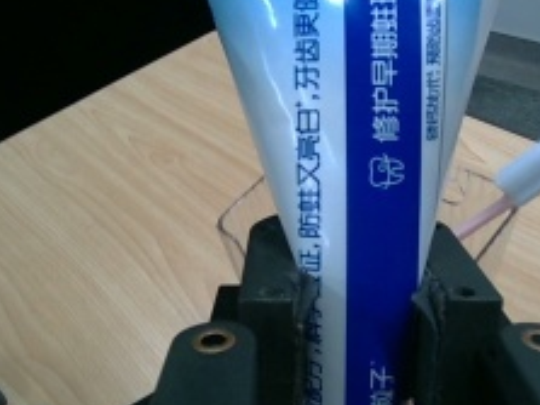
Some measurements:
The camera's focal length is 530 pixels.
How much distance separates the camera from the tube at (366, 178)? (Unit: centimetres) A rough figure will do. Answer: 8 cm
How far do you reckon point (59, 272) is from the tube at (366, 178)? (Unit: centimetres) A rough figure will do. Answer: 36 cm
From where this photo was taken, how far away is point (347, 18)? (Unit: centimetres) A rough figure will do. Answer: 7 cm
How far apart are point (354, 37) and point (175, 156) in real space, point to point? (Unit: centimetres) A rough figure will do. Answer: 41 cm
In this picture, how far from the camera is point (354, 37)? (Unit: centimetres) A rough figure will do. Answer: 7 cm
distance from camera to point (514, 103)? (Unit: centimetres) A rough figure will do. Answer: 144 cm
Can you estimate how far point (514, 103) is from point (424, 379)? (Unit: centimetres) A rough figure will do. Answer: 154 cm
